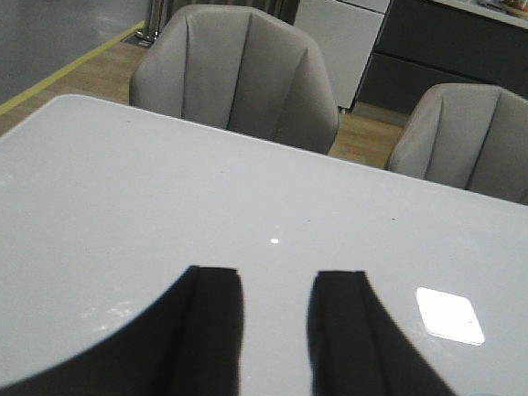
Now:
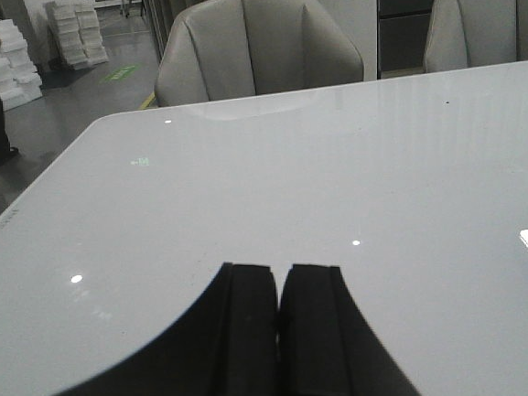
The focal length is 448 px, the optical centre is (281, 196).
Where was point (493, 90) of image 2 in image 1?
[436, 220]
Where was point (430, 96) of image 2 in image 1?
[382, 203]
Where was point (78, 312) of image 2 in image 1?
out of view
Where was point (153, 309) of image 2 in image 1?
hidden
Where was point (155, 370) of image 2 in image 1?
on the gripper
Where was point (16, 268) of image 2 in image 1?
out of view
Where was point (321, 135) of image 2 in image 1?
[273, 214]
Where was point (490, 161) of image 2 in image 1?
[406, 310]
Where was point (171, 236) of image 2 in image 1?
[92, 298]
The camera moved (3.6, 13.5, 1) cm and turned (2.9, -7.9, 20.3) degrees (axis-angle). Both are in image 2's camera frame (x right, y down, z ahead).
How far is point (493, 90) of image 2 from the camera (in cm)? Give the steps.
Same point in image 1: (436, 220)
Lens distortion: small
Without the rotation = (436, 220) rotated by (-2.9, 7.9, -20.3) degrees = (511, 174)
Disparity in y = 174 - 90 = 84 px
Pixels from centre = 174 - 196 = -22 px
Depth = (focal length * move down - pixels from centre * move ahead) / disparity = (448 * 13.5 - (-22) * 1) / 84 = (6048 - (-22)) / 84 = 6070 / 84 = 72.3 cm
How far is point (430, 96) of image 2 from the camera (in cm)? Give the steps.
Same point in image 1: (382, 203)
Lens distortion: small
Without the rotation = (382, 203) rotated by (-2.9, 7.9, -20.3) degrees = (448, 178)
Disparity in y = 178 - 96 = 82 px
Pixels from centre = 178 - 196 = -18 px
Depth = (focal length * move down - pixels from centre * move ahead) / disparity = (448 * 13.5 - (-18) * 1) / 82 = (6048 - (-18)) / 82 = 6066 / 82 = 74.0 cm
